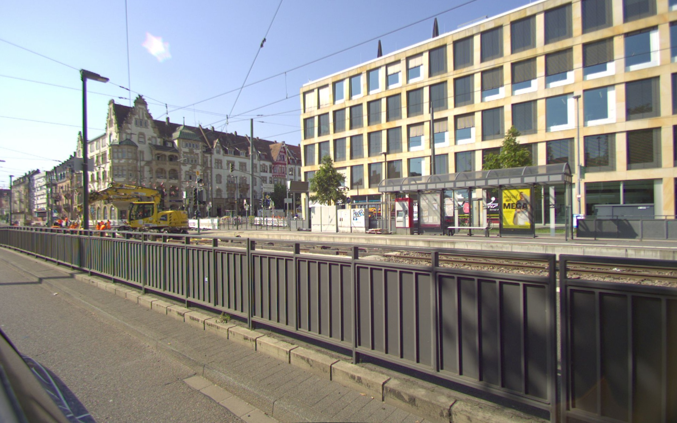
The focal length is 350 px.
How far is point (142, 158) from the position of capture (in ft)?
235

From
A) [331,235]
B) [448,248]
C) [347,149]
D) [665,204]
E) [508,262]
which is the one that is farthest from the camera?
[347,149]

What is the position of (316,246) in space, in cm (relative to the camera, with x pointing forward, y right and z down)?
(1638, -76, 166)

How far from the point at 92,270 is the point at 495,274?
891cm

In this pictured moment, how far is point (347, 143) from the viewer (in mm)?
44943

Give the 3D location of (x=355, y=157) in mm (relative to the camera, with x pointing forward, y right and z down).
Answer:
(44278, 2832, -6491)

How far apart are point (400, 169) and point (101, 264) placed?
118 feet

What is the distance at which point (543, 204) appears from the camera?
49.7 feet

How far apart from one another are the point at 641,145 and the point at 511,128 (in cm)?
1006

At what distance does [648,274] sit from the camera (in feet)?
26.0

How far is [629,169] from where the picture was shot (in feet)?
89.0

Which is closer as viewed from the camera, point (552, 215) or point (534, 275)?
point (534, 275)

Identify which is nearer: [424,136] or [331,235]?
[331,235]

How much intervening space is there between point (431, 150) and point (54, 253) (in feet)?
94.3

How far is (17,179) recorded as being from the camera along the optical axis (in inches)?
1292

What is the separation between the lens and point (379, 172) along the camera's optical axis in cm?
4193

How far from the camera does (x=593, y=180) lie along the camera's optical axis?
28.4 meters

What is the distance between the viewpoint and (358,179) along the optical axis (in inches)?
1738

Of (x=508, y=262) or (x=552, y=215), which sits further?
(x=552, y=215)

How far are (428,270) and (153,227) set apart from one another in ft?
75.9

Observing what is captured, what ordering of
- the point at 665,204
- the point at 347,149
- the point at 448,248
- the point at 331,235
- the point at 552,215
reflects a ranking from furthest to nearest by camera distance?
the point at 347,149, the point at 665,204, the point at 331,235, the point at 552,215, the point at 448,248

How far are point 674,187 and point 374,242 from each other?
981 inches

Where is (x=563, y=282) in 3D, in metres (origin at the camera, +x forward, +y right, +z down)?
(7.46, 4.88, 1.48)
